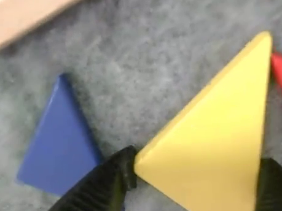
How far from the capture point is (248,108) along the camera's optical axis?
0.101 metres

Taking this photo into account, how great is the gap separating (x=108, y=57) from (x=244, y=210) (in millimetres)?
88

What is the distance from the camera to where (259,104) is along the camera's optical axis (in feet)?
0.329

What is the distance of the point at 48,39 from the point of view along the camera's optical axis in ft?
0.346

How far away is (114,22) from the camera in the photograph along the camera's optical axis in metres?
0.101

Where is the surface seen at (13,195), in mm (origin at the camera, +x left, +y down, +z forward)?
(63, 45, 142)

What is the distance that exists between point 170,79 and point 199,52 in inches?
0.60

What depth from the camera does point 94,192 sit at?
0.323 feet

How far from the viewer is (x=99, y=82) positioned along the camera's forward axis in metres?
0.112

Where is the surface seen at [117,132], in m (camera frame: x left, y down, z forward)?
(0.010, 0.012, 0.122)

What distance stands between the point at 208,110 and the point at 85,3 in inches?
2.28

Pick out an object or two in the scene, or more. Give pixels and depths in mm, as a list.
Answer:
- yellow triangle (217,158): 110 mm
- blue triangle (57,145): 116 mm

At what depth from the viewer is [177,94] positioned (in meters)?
0.111

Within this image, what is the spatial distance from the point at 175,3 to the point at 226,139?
5.4 cm

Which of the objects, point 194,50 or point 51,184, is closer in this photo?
point 194,50

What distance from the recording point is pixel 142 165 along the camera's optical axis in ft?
0.375

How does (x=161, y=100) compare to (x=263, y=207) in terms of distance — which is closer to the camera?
(x=263, y=207)
